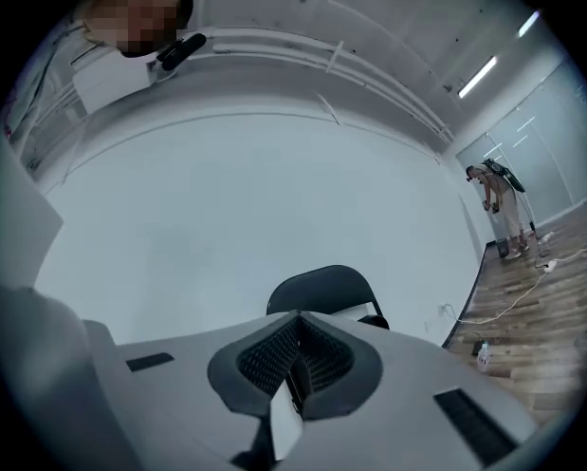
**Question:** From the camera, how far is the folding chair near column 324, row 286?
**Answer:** Around 521 mm.

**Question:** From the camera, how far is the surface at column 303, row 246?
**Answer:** Around 602 mm.

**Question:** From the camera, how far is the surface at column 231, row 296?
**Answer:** Around 476 mm.

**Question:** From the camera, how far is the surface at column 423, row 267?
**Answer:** Around 760 mm.

